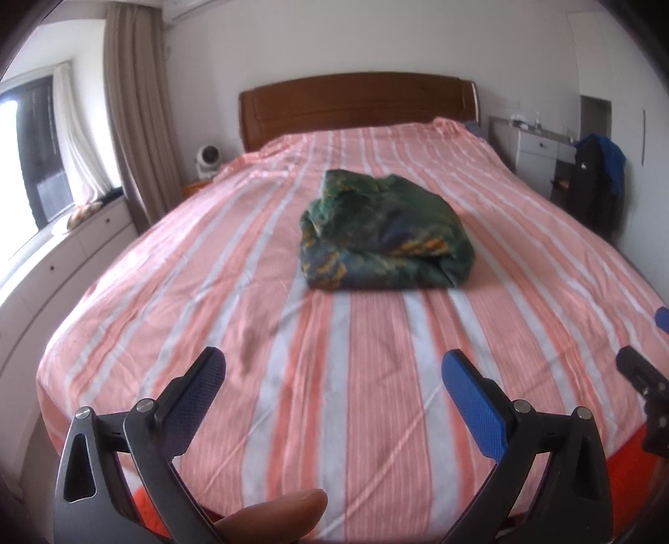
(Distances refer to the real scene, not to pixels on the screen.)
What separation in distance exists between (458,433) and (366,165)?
4.032ft

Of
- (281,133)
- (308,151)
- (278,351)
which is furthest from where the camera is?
(281,133)

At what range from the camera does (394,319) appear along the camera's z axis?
34.7 centimetres

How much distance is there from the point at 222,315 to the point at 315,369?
0.184 meters

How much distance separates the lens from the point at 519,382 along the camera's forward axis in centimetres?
23.5

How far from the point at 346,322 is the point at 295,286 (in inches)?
4.62

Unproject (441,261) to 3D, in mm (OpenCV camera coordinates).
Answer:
(158, -17, 366)

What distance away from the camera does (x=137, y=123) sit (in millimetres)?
1577

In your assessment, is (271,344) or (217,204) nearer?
(271,344)

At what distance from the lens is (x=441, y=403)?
23.7 cm

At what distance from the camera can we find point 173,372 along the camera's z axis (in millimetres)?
288

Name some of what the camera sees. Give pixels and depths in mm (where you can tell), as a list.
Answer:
- white desk (540, 146)
- bed (209, 259): 534 mm
- wooden headboard (356, 104): 1712 mm
- dark green patterned garment (385, 234): 340 mm

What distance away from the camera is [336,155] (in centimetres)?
142.1

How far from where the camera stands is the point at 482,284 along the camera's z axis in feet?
1.296

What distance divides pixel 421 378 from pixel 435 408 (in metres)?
0.041

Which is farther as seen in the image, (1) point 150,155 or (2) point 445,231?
(1) point 150,155

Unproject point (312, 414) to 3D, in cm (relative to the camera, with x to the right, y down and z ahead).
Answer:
(-2.2, 14.6, 24.1)

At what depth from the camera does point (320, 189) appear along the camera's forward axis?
928mm
